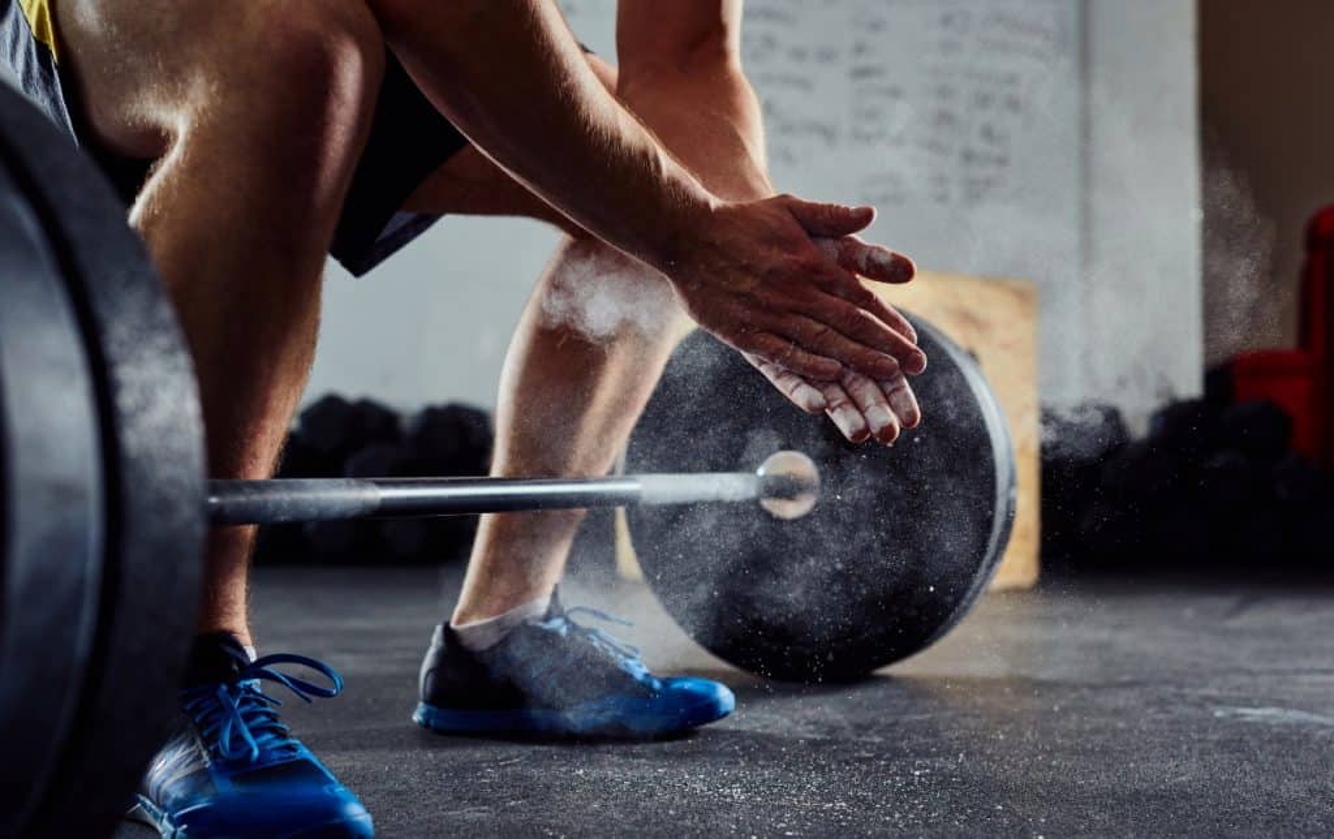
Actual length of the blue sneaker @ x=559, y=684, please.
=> Best guess, 32cm.
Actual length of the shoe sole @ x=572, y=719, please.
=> Best guess, 32cm.
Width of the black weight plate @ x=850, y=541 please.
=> About 43cm.
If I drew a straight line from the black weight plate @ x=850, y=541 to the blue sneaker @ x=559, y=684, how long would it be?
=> Roughly 39cm.
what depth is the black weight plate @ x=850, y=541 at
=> Approximately 226cm.
